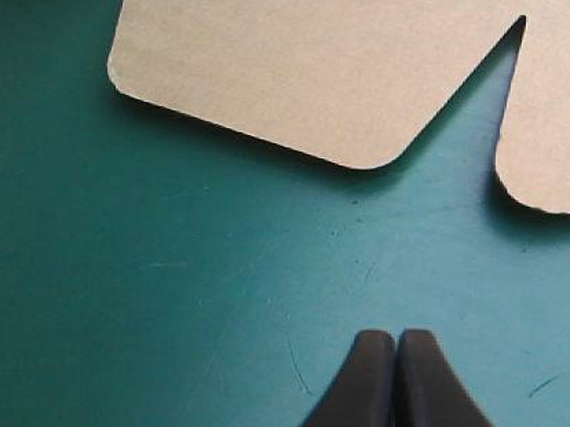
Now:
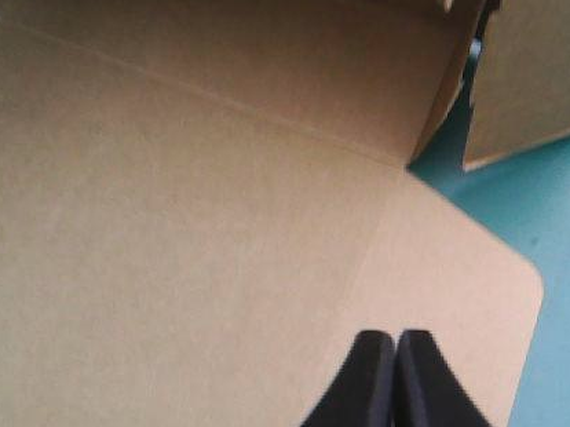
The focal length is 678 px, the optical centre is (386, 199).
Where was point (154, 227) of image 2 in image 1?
out of view
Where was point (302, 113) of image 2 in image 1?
out of view
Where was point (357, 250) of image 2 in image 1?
out of view
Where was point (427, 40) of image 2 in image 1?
out of view
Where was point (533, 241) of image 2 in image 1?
out of view
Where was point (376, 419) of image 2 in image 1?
on the gripper
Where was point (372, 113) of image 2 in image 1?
out of view
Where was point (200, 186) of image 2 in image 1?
out of view
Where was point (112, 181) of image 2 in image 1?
out of view
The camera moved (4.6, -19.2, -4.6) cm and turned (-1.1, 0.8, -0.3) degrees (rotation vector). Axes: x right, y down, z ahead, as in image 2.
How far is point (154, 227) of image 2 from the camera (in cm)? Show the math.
Same point in image 1: out of view, so can't triangulate
Depth ≈ 38.5 cm
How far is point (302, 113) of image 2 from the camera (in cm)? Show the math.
Same point in image 1: out of view, so can't triangulate
Depth ≈ 42.0 cm
